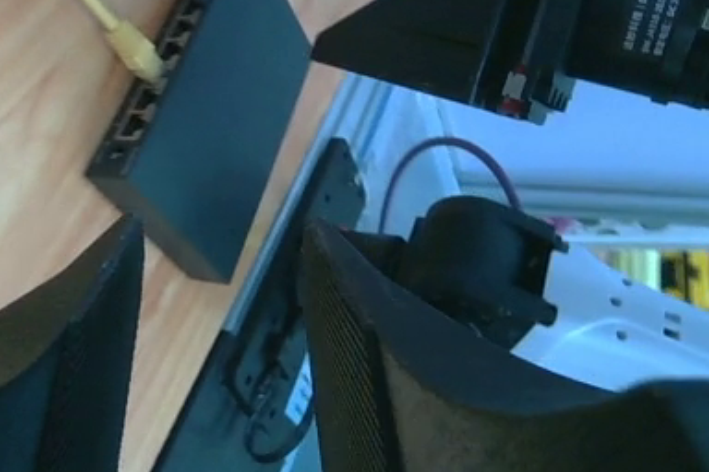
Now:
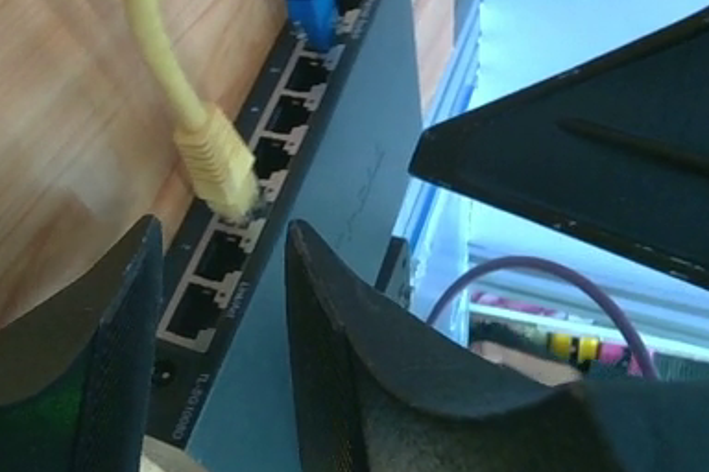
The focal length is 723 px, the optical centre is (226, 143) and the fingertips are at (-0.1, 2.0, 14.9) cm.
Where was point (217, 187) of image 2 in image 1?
[133, 60]
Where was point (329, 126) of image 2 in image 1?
[203, 30]
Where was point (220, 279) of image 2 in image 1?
[144, 108]
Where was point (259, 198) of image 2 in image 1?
[163, 68]
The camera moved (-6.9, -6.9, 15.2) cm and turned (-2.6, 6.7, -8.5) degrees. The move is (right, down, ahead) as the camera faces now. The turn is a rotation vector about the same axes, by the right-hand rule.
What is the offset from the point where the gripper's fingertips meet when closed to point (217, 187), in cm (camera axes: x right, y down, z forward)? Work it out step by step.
Same point in image 1: (133, 60)
Lens distortion: small
With the camera's turn undone = (133, 60) rotated by (2.6, -6.7, 8.5) degrees = (61, 5)
Parallax in y = 5 - 187 = -182 px
Pixels from centre = 5 - 143 = -138 px
Depth = (focal length * move down - pixels from centre * move ahead) / parallax = (723 * (-6.9) - (-138) * 15.2) / (-182) = (-4988.7 - (-2097.6)) / (-182) = -2891.1 / (-182) = 15.9 cm
Right of the camera = (x - centre x) * depth / focal length = (217 - 226) * 15.9 / 723 = -0.2 cm
Down from the camera = (y - centre y) * depth / focal length = (187 - 143) * 15.9 / 723 = 1.0 cm
Offset = (right, down, depth) - fingertips = (-0.2, 1.0, 15.9) - (-0.1, 2.0, 14.9) = (-0.1, -1.0, 1.0) cm
If I closed now, would that point be between the fingertips? maybe
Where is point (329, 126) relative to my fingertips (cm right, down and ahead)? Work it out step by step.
Same point in image 1: (203, 30)
Lens distortion: small
With the camera's turn undone = (203, 30) rotated by (2.6, -6.7, 8.5) degrees = (137, -14)
Parallax in x = 137 - 329 = -192 px
Pixels from centre = 137 - 226 = -89 px
Depth = (focal length * move right - pixels from centre * move ahead) / parallax = (723 * (-6.9) - (-89) * 15.2) / (-192) = (-4988.7 - (-1352.8)) / (-192) = -3635.9 / (-192) = 18.9 cm
Right of the camera = (x - centre x) * depth / focal length = (329 - 226) * 18.9 / 723 = 2.7 cm
Down from the camera = (y - centre y) * depth / focal length = (126 - 143) * 18.9 / 723 = -0.4 cm
Offset = (right, down, depth) - fingertips = (2.7, -0.4, 18.9) - (-0.1, 2.0, 14.9) = (2.8, -2.4, 4.0) cm
If I closed now, would that point be between the fingertips? no
